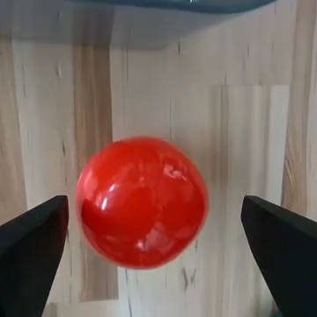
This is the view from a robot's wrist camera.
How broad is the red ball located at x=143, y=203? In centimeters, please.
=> 5.2
